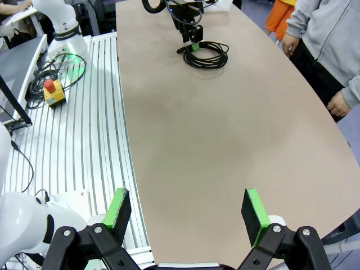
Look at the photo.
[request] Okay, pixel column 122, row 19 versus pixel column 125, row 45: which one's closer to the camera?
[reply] Pixel column 125, row 45
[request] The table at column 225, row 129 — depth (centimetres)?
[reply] 47.0 centimeters
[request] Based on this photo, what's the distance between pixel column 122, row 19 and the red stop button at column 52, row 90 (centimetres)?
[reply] 41.4 centimeters
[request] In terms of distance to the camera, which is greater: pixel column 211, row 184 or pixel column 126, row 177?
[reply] Pixel column 126, row 177
